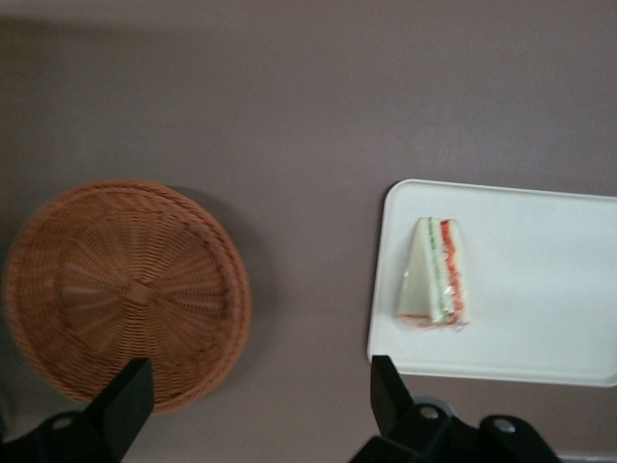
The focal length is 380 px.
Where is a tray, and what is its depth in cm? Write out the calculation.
Position in the image: (539, 289)
Edges: (491, 379), (503, 188)
Apparent size = √((503 - 491)² + (379 - 188)²) = 191 px
Physical size ≈ 26.6 cm
Depth = focal length × physical size / apparent size = 380 × 26.6 / 191 = 52.9 cm
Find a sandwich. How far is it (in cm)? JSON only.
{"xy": [435, 275], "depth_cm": 49.1}
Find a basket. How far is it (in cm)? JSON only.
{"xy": [126, 289], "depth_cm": 48.8}
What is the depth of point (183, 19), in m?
0.452
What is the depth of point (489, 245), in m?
0.497
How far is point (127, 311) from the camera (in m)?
0.492
